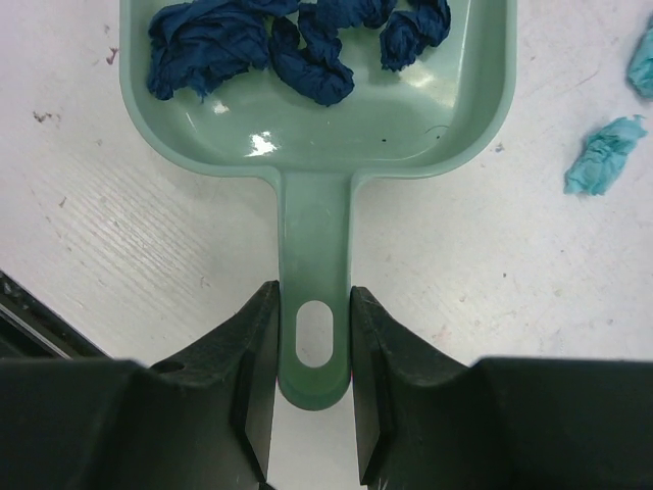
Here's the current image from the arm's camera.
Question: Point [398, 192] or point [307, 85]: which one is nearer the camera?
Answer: Point [307, 85]

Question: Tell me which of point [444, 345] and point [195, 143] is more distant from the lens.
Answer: Point [444, 345]

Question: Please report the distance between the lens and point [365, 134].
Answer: ~17.2 cm

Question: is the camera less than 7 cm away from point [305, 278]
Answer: Nope

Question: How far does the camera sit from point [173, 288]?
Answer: ~19.9 cm

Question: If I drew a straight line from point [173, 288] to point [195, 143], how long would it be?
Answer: ~7.7 cm

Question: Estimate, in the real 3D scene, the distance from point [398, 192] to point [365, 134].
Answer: ~5.0 cm

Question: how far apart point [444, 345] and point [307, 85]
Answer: ~15.8 cm

